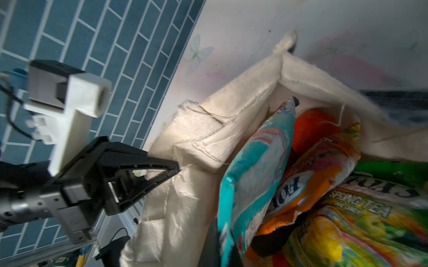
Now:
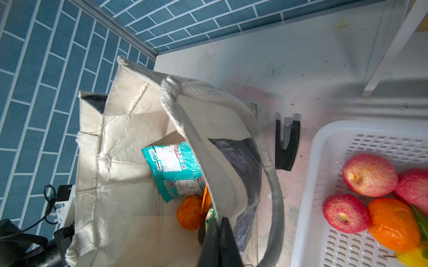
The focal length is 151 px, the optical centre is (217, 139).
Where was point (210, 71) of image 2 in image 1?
[297, 22]
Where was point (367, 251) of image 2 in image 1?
out of view
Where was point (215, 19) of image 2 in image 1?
out of view
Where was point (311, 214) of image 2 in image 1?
out of view
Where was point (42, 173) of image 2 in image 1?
hidden
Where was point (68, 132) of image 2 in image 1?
[92, 58]
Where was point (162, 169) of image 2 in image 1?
hidden
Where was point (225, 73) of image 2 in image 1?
[322, 30]
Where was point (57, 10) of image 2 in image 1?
out of view
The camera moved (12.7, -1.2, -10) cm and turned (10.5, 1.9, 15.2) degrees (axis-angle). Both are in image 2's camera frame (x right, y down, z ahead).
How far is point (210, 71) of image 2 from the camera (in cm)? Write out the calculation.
In image 1: (297, 22)
Lens distortion: small, but non-square pixels can throw off triangulation
Depth ≈ 49.2 cm
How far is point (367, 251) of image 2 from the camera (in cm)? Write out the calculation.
In image 1: out of view, so can't triangulate
Depth ≈ 24.7 cm
